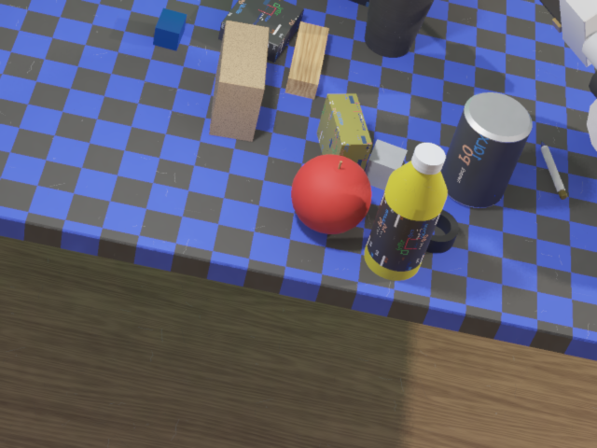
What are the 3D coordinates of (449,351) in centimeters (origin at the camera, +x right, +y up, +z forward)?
(24.8, -20.9, 228.8)

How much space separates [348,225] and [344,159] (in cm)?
6.8

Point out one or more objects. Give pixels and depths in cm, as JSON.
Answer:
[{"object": "block", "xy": [170, 29], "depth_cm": 157.9}, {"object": "box", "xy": [270, 16], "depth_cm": 162.7}]

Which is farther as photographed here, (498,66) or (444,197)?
(498,66)

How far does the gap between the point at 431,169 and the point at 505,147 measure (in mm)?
150

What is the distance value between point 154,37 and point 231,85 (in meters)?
0.172

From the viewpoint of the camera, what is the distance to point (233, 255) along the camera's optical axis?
1407mm

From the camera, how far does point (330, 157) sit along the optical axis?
1422 mm

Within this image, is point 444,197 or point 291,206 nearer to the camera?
point 444,197

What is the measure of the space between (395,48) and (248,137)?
0.796 ft

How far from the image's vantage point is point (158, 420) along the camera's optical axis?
2.093m

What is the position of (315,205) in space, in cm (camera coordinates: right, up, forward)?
(1.7, 1.8, 140.0)

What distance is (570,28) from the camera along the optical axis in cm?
158.9

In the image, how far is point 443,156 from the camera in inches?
52.45

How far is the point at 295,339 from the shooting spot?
7.364 ft

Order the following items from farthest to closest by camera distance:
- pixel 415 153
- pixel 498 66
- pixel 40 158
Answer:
pixel 498 66, pixel 40 158, pixel 415 153

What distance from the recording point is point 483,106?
4.797ft

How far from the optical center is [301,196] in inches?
55.42
